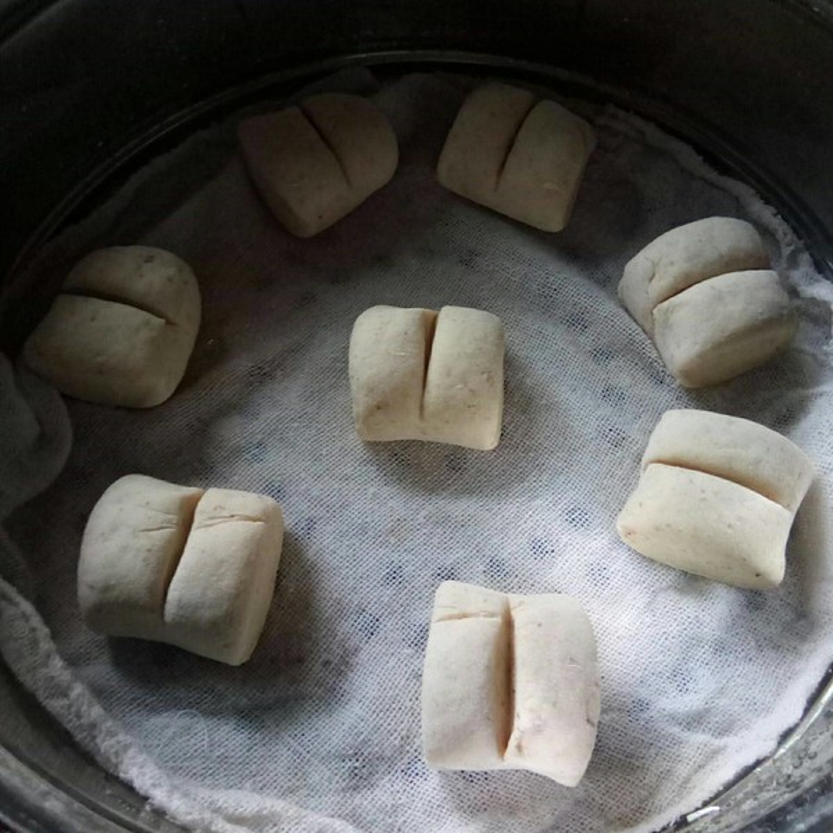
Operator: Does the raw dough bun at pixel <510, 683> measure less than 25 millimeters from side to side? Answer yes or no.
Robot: No.
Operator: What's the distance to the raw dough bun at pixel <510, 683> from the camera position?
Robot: 426 millimeters.
